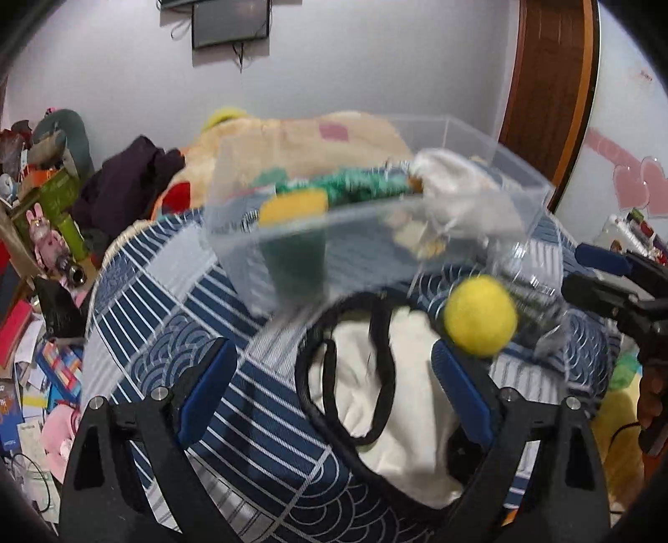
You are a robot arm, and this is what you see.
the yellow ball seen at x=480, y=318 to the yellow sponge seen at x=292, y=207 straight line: 118 mm
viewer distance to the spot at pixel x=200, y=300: 173 mm
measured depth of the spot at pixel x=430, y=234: 148 mm
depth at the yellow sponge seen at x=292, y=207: 134 mm
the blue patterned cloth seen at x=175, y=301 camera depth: 173 mm
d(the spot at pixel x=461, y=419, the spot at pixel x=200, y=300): 180 mm
